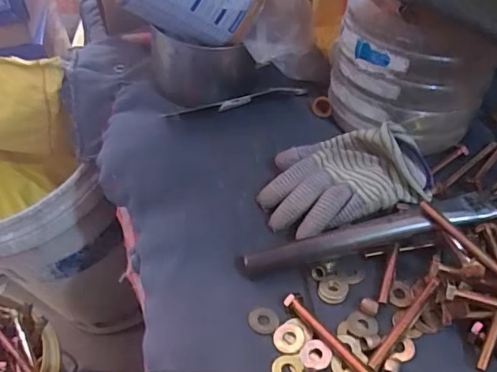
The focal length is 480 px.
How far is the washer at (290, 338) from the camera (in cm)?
38.1
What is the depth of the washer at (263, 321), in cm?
39.4
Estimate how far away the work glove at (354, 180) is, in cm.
47.8
